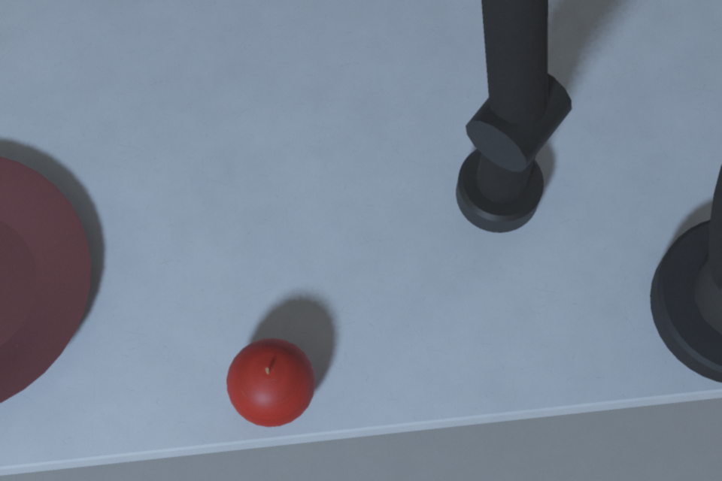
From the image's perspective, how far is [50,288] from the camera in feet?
3.407

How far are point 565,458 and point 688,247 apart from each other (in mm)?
865

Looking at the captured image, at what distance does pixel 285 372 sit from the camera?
3.130 ft

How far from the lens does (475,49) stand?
3.707ft

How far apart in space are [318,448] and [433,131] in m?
0.851

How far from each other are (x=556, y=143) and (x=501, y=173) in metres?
0.137

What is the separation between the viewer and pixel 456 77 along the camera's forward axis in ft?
3.673

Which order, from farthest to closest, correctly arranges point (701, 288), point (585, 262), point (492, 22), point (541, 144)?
point (585, 262) > point (701, 288) > point (541, 144) > point (492, 22)

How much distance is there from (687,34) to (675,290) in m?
0.273

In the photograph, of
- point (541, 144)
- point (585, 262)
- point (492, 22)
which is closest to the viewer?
point (492, 22)

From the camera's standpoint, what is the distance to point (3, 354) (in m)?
1.020

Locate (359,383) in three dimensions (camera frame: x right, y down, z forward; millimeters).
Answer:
(-1, 122, 1018)

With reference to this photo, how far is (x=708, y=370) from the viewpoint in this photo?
997 mm

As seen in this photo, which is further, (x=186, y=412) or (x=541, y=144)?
(x=186, y=412)

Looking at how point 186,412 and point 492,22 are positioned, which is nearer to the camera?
point 492,22

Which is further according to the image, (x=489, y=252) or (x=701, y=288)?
(x=489, y=252)

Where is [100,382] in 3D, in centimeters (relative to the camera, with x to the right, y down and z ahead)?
(-22.2, 12.1, 101.8)

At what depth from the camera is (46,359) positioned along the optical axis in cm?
100.4

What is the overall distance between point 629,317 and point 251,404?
0.338 metres

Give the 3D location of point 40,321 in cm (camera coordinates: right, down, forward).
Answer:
(-27.6, 7.0, 102.8)

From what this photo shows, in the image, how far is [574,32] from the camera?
113.6cm

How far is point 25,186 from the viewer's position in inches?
41.85

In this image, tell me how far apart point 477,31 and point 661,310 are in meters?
0.322
